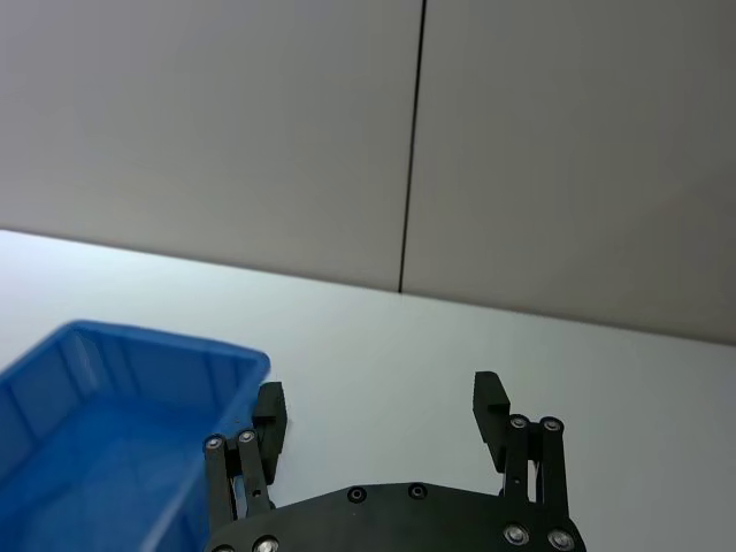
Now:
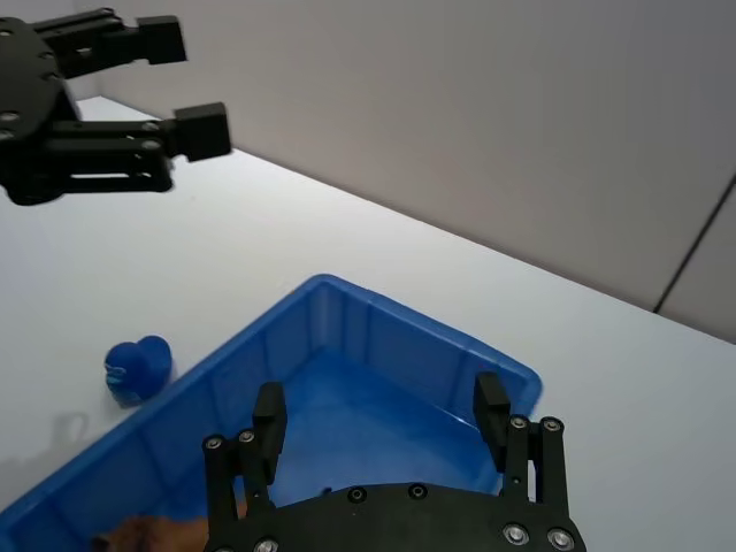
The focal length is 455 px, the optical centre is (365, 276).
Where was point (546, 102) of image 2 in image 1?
[267, 142]
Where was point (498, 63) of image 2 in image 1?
[221, 116]
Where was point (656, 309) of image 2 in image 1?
[398, 289]
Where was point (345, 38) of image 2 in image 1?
[83, 109]
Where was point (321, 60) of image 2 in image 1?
[65, 131]
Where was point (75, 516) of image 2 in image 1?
out of view
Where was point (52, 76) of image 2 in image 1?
out of view
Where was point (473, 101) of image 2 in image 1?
[211, 150]
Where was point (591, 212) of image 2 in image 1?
[328, 223]
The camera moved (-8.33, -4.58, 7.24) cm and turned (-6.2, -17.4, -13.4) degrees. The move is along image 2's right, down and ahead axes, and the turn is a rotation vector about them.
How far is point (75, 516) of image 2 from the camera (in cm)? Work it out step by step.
Same point in image 1: out of view, so can't triangulate
Depth ~ 22.5 cm
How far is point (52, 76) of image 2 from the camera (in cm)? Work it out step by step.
Same point in image 1: out of view, so can't triangulate
Depth ~ 16.6 cm
